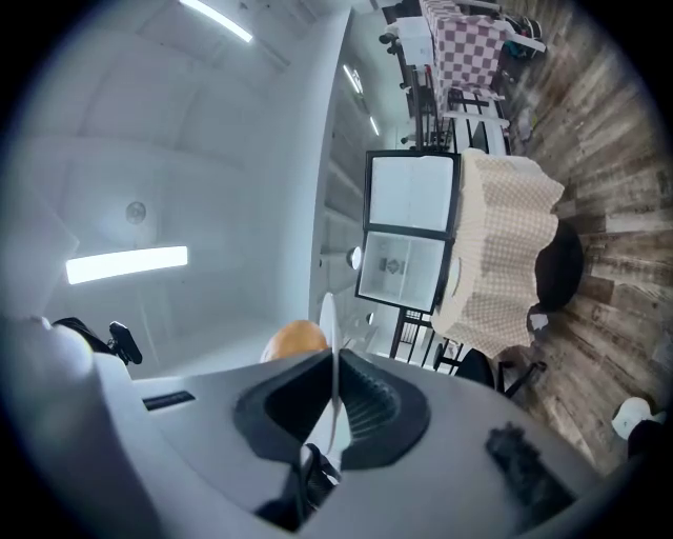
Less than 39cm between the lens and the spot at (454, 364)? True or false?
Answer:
False.
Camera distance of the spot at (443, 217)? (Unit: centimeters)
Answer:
It's about 63.2cm away.
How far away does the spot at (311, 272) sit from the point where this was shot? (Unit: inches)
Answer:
Roughly 81.8in.
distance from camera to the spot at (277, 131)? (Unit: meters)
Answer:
Roughly 2.009m from the viewpoint.
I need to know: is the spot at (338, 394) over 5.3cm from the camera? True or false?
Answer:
True.
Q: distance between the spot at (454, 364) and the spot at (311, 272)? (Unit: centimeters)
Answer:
Roughly 181.1cm.
